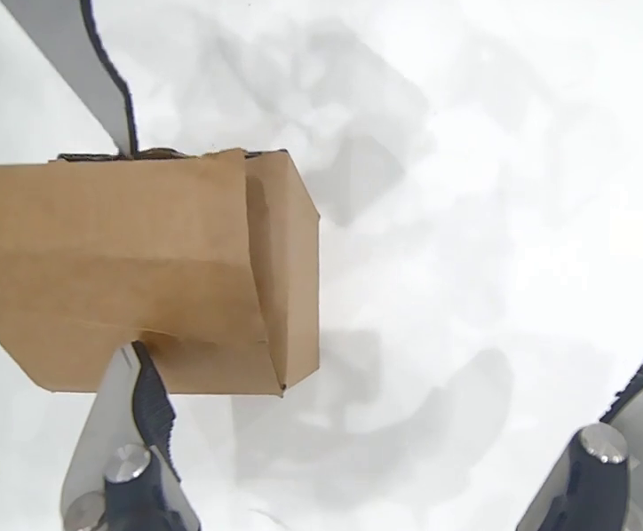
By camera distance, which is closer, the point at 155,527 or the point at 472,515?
the point at 155,527

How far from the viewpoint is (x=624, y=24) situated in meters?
0.217

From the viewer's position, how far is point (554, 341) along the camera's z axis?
0.201 meters

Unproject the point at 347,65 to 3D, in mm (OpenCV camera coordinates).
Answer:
(12, -104, 236)

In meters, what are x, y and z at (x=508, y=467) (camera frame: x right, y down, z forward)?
(0.092, 0.102, 0.197)

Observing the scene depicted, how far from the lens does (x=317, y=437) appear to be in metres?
0.213

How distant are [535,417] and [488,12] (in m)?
0.213

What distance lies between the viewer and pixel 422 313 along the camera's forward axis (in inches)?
8.41

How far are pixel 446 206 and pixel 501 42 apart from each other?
0.303 ft

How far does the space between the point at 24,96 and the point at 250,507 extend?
253 millimetres

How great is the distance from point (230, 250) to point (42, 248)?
0.154 feet

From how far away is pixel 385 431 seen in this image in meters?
0.209

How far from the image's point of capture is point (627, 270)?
200 mm

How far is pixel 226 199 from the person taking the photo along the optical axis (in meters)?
0.111

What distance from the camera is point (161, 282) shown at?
0.383 feet

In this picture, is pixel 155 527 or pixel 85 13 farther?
pixel 85 13

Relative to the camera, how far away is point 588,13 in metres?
0.220

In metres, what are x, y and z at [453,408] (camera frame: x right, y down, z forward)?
(0.064, 0.072, 0.205)

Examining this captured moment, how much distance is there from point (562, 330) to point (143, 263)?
18.9 cm

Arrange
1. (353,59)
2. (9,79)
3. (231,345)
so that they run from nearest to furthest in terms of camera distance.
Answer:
(231,345) < (353,59) < (9,79)

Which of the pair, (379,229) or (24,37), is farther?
(24,37)

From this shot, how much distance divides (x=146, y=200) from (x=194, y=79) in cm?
15.9

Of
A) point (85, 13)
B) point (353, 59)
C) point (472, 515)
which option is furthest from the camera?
point (353, 59)
